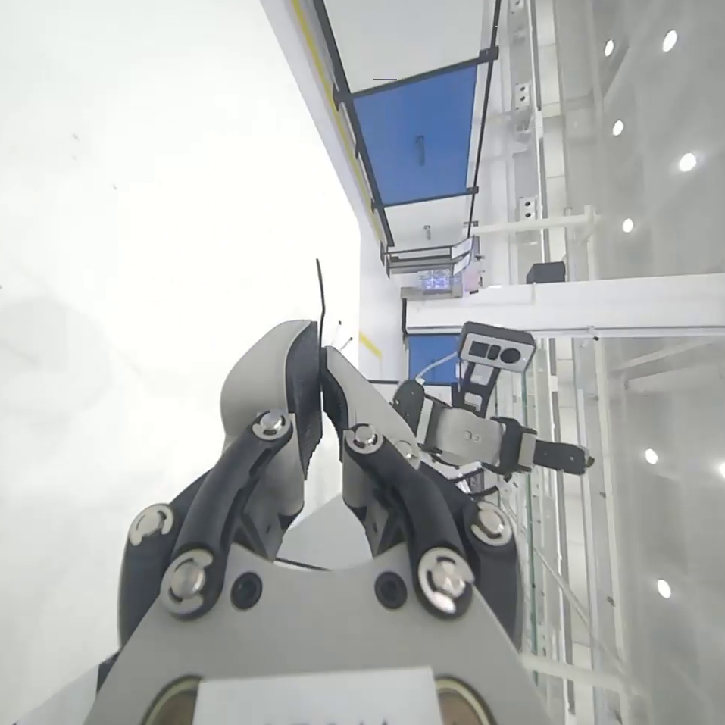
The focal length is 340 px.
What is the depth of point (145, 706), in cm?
4.6
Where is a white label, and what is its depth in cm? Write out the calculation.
Position in the image: (376, 695)
Endpoints: (198, 696), (435, 696)
Size in the image = 435 − 198 = 237 px
Actual size ≈ 3.2 cm
Distance from the camera = focal length × actual size ÷ size in the image = 340 × 3.2 ÷ 237 = 4.6 cm
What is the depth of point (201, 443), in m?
0.277
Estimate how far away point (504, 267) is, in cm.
442.4
